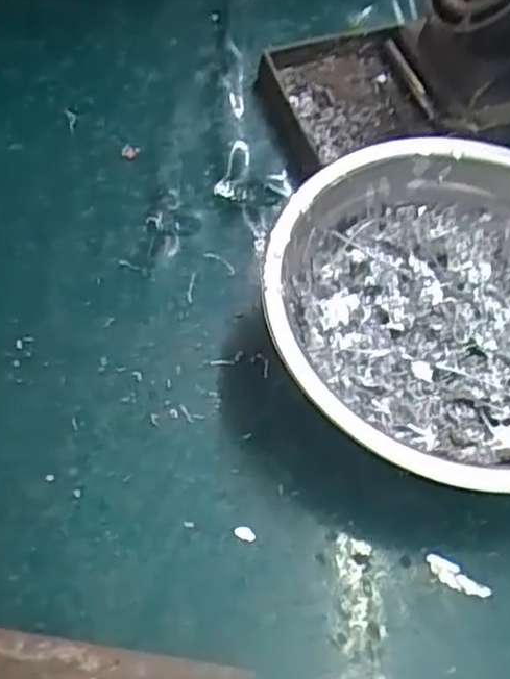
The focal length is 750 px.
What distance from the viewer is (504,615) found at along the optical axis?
0.785 ft

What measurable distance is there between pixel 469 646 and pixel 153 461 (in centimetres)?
11.2

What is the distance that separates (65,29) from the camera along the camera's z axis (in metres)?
0.36

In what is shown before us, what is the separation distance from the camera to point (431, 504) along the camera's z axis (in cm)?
25.2

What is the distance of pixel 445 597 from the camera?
24.0cm

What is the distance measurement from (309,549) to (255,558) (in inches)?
0.70

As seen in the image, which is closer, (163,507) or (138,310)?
(163,507)

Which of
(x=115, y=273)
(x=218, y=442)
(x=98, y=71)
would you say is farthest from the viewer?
(x=98, y=71)

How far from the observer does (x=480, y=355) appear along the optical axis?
0.28 m

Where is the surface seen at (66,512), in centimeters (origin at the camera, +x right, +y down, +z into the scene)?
(-6.2, 5.7, 23.8)

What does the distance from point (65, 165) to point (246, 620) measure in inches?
7.65

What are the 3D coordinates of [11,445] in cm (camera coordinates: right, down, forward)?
(-8.4, 3.7, 24.7)

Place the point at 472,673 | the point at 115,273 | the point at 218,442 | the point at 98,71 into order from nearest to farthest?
the point at 472,673
the point at 218,442
the point at 115,273
the point at 98,71

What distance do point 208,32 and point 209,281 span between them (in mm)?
132

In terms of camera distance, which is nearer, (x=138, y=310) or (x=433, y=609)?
(x=433, y=609)

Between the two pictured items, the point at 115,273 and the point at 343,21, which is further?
the point at 343,21

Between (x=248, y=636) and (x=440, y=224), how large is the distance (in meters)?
0.17

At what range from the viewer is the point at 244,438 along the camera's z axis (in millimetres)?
257

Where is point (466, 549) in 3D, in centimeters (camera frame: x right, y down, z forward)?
(6.6, 6.7, 24.7)

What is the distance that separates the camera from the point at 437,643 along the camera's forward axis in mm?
233

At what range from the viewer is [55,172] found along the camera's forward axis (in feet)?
1.00

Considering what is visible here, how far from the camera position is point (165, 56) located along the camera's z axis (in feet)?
1.12

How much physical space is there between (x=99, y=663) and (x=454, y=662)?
0.11 metres
